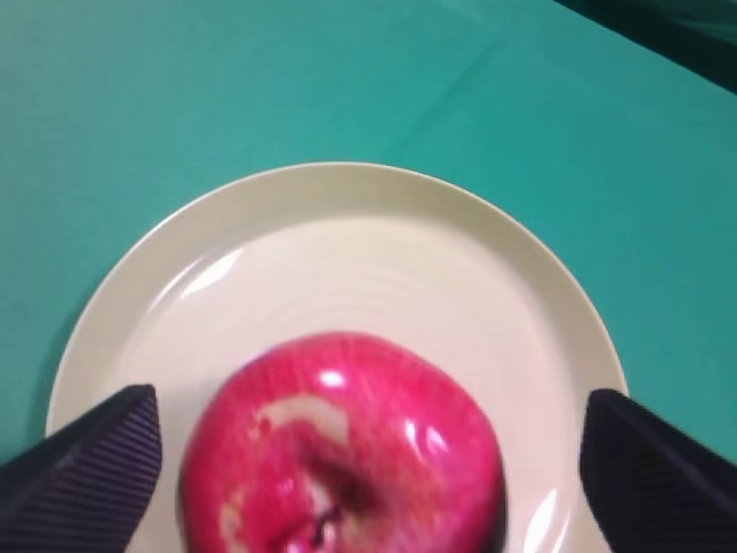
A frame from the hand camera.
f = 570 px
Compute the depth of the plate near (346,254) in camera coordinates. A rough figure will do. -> 9 in
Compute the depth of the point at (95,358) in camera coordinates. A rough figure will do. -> 8 in
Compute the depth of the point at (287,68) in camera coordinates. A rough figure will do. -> 11 in
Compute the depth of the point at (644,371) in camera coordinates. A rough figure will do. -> 9 in
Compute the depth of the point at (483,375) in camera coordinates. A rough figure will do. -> 8 in
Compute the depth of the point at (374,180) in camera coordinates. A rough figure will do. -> 9 in
